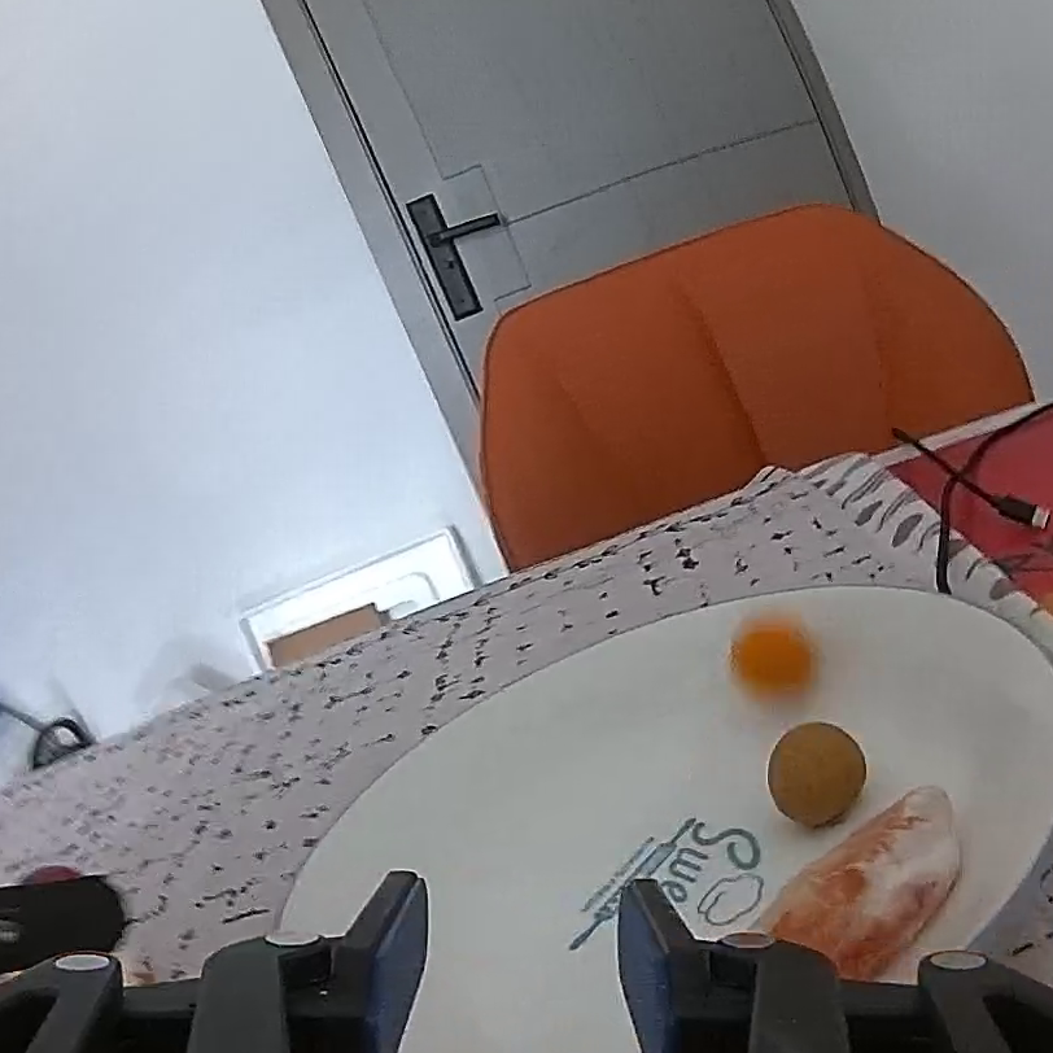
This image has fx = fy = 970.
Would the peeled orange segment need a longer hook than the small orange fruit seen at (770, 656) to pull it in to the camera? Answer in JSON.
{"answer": "no"}
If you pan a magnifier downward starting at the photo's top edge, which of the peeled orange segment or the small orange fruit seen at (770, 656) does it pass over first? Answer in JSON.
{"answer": "the small orange fruit"}
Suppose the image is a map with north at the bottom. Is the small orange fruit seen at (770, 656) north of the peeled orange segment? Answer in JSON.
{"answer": "no"}
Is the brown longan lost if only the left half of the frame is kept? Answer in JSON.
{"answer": "yes"}
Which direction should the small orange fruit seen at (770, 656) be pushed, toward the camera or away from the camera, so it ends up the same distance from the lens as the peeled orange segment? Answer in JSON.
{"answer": "toward the camera"}
